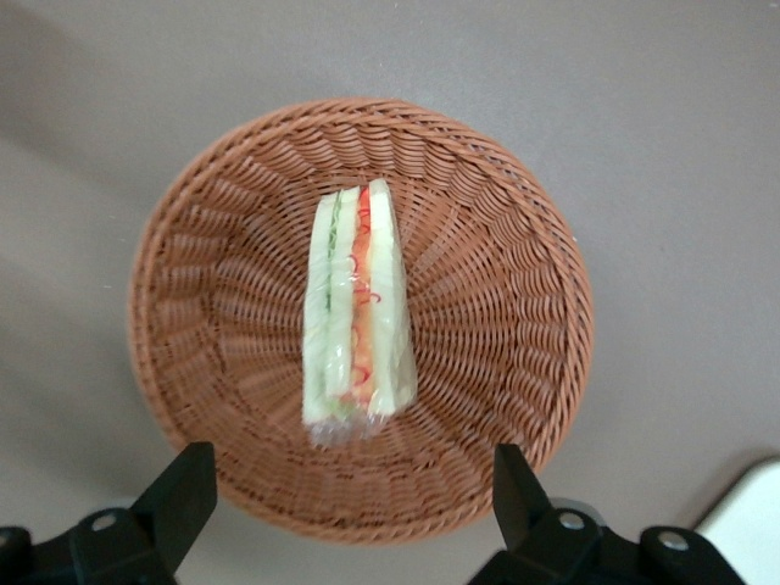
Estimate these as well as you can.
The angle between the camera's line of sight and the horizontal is 77°.
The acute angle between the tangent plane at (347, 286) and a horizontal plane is 42°.
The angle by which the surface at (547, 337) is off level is 65°.
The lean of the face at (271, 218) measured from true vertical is 85°.
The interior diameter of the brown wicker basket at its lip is 0.27 meters.
